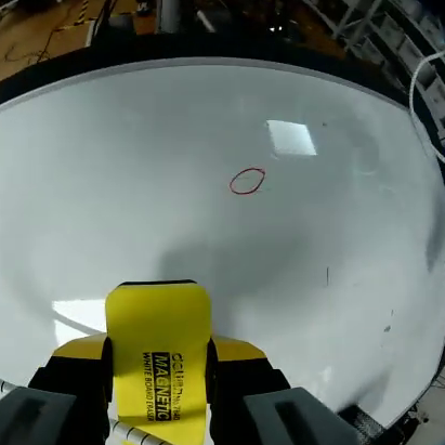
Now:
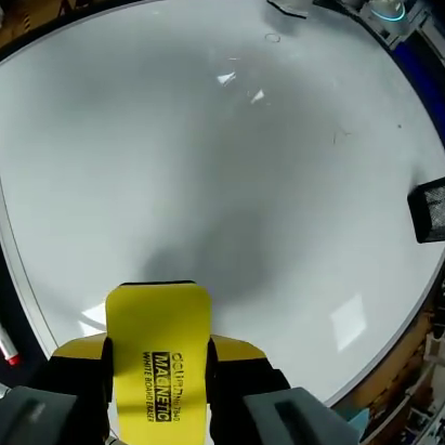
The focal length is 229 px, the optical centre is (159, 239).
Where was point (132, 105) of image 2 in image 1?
[9, 281]
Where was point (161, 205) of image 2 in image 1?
[16, 375]
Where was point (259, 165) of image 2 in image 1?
hidden
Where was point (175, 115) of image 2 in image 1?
[37, 311]
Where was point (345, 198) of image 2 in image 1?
hidden
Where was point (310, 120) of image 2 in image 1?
hidden
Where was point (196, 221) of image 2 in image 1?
hidden
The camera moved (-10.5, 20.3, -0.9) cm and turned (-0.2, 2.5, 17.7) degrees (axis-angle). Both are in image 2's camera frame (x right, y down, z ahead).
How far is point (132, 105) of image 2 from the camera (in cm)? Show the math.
Match in image 1: (9, 281)
Lens distortion: too large to triangulate
Depth ≈ 18.1 cm
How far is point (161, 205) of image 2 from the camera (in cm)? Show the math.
Match in image 1: (16, 375)
Lens distortion: too large to triangulate
Depth ≈ 17.2 cm
